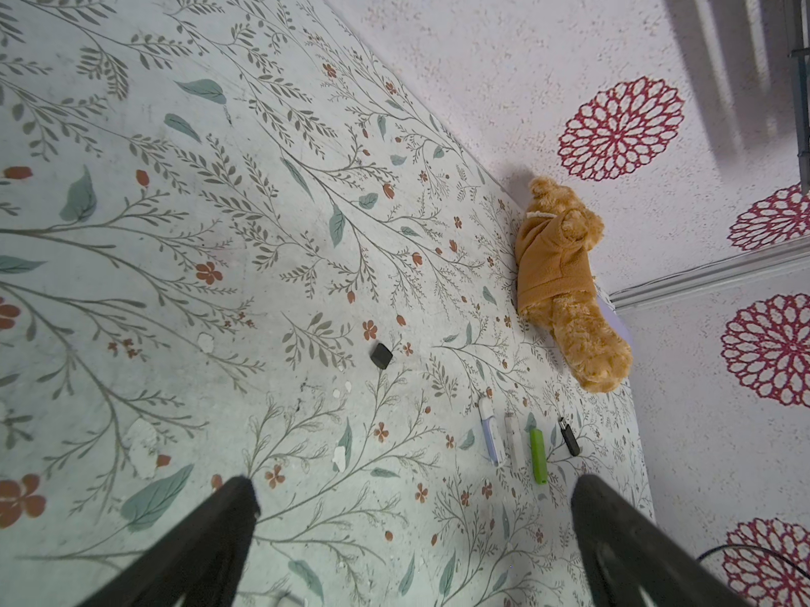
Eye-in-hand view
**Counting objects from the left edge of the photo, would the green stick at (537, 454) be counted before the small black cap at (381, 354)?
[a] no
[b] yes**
[a]

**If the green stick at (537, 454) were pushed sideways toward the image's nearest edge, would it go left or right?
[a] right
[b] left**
[a]

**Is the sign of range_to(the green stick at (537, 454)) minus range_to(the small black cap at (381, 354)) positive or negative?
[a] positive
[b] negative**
[a]

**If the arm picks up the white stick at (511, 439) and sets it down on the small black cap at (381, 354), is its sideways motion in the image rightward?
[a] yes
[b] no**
[b]

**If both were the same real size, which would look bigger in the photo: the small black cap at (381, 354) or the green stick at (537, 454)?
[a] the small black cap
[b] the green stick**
[a]

